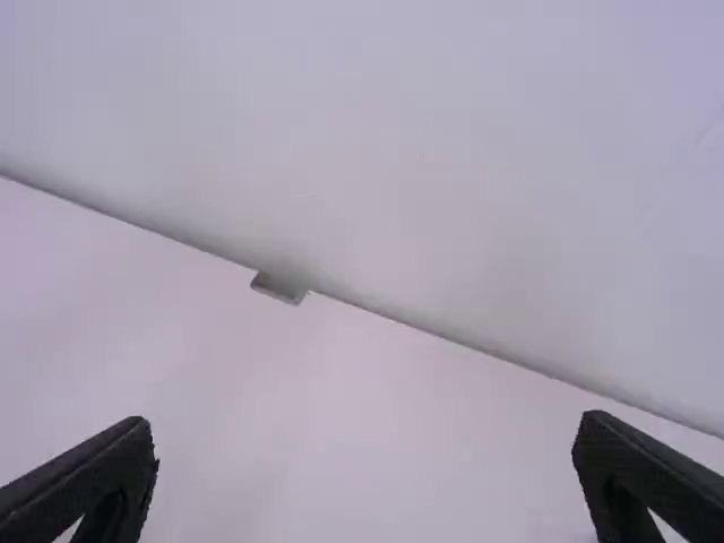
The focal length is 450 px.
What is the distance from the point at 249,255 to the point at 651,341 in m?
0.48

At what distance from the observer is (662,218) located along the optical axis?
1.271 feet

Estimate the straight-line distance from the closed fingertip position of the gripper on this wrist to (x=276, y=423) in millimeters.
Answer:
346

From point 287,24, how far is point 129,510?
0.40 m

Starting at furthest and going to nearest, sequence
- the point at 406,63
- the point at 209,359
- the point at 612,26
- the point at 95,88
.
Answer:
the point at 95,88
the point at 209,359
the point at 406,63
the point at 612,26

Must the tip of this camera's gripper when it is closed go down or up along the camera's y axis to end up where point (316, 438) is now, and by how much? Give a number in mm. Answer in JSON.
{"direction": "down", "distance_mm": 116}

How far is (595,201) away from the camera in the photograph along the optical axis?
39.7cm

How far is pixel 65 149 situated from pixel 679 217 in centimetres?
68.9

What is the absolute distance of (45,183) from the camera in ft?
2.00

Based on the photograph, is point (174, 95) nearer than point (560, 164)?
No

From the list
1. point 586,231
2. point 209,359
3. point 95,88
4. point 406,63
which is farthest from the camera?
point 95,88

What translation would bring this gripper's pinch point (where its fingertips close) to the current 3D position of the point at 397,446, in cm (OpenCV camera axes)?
(3.2, 12.7, 32.8)

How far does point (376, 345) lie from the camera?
50.5cm

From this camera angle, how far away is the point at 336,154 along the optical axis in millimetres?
449

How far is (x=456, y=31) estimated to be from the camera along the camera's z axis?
0.35 meters

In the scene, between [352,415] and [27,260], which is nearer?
[352,415]

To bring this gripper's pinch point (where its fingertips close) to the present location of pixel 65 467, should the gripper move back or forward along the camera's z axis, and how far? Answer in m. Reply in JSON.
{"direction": "back", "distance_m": 0.025}

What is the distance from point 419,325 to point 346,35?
0.33m

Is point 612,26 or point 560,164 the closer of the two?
point 612,26

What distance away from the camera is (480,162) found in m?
0.41

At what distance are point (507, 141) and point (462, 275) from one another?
157 millimetres

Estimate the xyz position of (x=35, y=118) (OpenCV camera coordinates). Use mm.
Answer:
(-404, -195, 541)

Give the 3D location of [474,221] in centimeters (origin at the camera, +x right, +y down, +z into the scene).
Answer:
(11.2, -5.6, 44.7)

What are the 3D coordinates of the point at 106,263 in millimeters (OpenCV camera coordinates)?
(-300, -16, 516)

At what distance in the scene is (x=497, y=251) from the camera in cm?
46.0

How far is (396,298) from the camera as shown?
21.35 inches

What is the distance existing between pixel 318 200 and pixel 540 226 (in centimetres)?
23.2
